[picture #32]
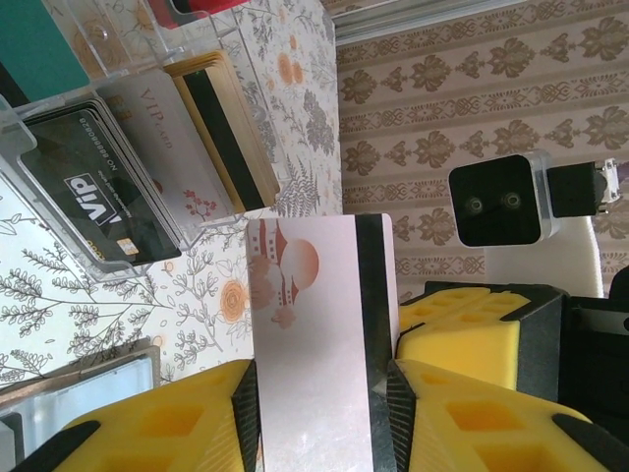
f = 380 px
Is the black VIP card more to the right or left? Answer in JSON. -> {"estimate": "left"}
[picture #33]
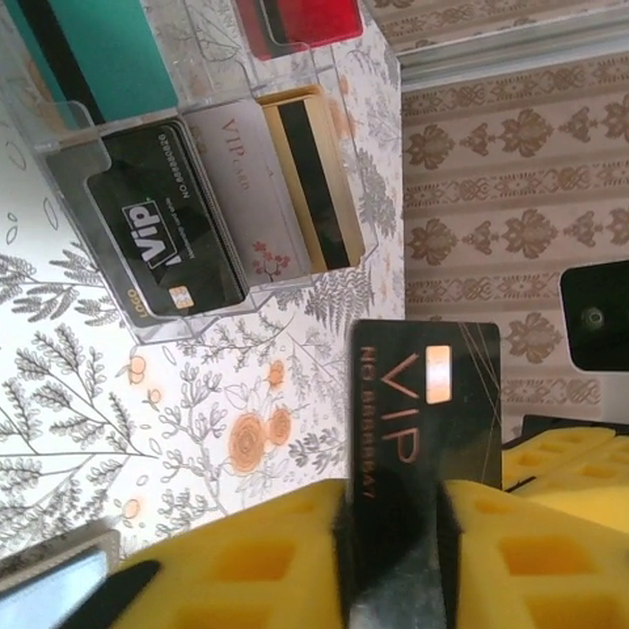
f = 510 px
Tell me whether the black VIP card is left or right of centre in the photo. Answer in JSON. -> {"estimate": "left"}
